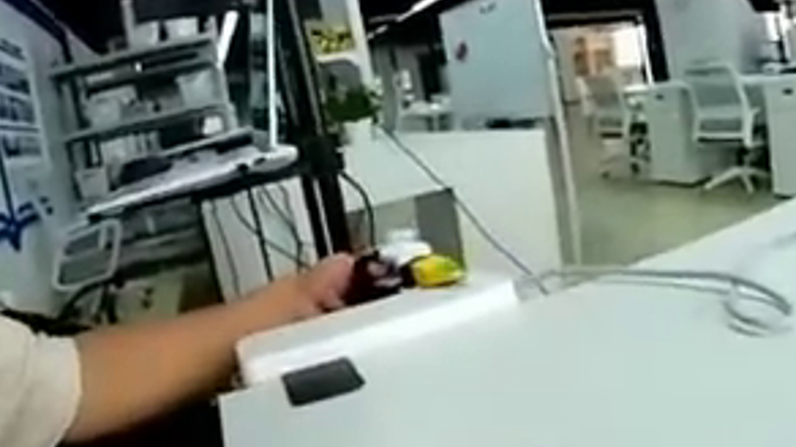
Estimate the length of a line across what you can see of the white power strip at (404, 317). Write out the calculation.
True size ≈ 22.0 cm
Edges: (241, 366), (513, 285)
Apparent size = √((513 - 241)² + (366 - 285)²) = 284 px
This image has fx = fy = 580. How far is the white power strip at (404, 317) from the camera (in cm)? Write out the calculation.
Depth = focal length × true size / apparent size = 580 × 22.0 / 284 = 44.9 cm
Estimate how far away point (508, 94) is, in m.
2.504
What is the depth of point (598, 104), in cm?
457.1
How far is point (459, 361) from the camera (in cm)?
36.6
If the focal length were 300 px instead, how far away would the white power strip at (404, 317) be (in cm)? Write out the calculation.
Depth = focal length × true size / apparent size = 300 × 22.0 / 284 = 23.2 cm
